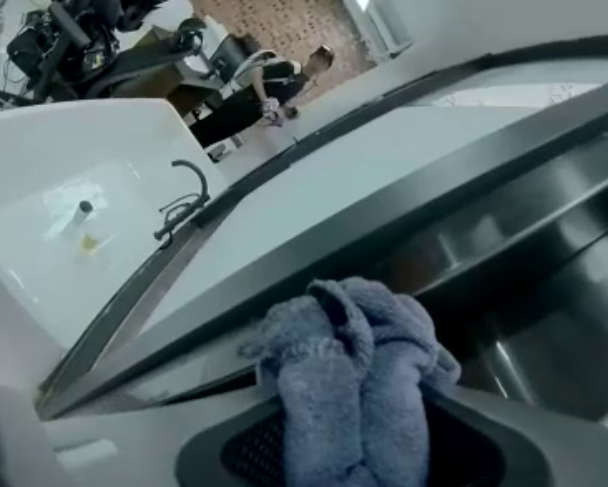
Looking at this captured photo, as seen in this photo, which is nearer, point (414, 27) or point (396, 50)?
point (414, 27)

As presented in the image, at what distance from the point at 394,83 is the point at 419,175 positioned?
283.8 cm

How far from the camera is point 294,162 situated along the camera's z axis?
1.772 metres

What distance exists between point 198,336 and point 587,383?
0.815 ft

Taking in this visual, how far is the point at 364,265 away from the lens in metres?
0.151

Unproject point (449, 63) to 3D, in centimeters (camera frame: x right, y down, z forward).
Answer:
(134.2, -184.2, 194.4)

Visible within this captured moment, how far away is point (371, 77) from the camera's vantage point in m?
2.351

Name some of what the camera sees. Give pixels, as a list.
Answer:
- cloth (349, 399)

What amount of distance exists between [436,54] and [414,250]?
119.65 inches

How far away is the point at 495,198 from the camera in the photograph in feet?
0.388

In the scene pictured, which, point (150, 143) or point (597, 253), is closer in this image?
point (597, 253)

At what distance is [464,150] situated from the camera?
163mm

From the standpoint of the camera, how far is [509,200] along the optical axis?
11.1cm

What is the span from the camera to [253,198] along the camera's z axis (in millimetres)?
1504

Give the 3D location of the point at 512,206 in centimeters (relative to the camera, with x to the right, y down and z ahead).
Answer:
(11.2, -2.2, 10.7)

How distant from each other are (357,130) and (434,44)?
167.2 centimetres

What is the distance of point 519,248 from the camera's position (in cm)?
9.3

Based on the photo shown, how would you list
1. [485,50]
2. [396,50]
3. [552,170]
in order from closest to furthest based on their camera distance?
[552,170] < [485,50] < [396,50]
